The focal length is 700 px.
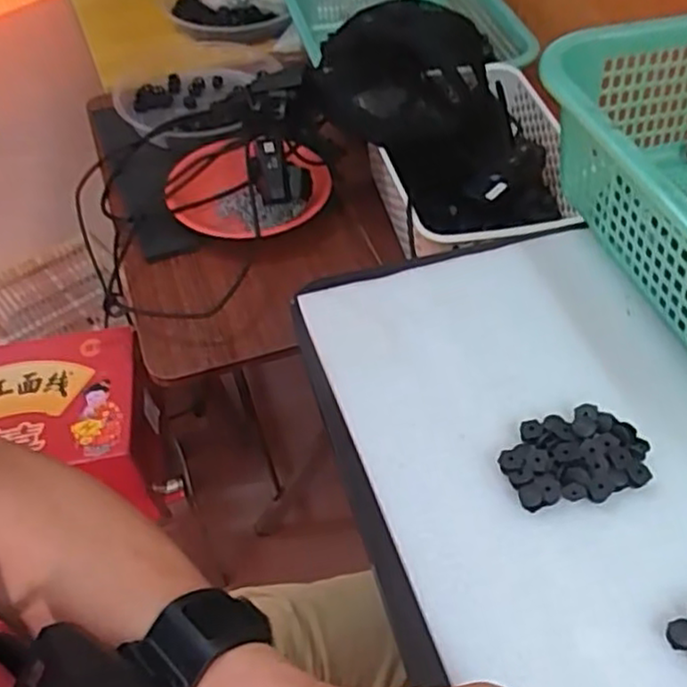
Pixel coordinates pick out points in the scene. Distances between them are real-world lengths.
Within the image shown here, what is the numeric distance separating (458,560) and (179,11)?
1108mm

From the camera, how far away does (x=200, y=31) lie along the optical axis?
3.705 feet

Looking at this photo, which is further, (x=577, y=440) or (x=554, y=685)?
(x=577, y=440)

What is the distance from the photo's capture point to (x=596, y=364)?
0.438m

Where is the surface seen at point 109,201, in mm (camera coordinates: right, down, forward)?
(-282, -165, 904)

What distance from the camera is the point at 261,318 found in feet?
2.562

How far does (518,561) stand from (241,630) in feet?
0.485

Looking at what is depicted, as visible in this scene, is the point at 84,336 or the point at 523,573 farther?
the point at 84,336

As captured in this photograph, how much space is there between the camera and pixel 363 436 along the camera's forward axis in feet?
1.340

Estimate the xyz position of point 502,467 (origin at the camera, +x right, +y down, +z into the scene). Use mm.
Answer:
(89, 71, 377)

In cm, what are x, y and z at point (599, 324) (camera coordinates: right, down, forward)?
(16.9, -0.9, 45.7)

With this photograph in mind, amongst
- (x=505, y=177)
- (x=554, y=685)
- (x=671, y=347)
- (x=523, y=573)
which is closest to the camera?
(x=554, y=685)

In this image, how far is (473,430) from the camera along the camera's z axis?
40.5 cm

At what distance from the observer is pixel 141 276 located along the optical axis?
2.725ft

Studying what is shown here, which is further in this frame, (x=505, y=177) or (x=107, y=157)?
(x=107, y=157)

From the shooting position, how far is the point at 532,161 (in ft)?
2.667

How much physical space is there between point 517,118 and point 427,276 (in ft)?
1.599

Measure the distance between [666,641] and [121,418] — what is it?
629mm

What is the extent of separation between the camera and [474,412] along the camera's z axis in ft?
1.361

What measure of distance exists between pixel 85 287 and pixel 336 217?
46.4 centimetres

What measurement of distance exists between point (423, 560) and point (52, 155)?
1771 mm

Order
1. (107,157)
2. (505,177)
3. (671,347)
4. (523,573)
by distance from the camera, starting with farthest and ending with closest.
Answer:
(107,157) → (505,177) → (671,347) → (523,573)

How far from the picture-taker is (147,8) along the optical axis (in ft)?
3.808
